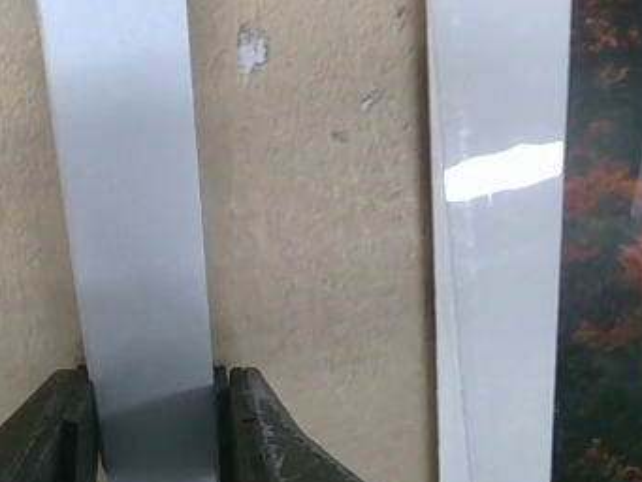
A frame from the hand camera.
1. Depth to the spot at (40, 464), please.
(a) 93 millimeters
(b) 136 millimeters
(a)
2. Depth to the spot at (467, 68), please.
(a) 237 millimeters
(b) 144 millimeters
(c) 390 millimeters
(b)
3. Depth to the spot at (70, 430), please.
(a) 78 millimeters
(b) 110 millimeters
(b)
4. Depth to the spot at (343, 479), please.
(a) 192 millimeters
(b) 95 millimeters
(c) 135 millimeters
(b)
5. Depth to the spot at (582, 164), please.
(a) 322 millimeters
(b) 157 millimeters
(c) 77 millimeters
(b)
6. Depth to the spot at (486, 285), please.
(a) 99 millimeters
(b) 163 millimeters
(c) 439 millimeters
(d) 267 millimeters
(b)
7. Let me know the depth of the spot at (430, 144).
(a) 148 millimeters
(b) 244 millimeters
(a)
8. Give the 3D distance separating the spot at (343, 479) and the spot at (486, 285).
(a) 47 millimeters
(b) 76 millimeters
(b)
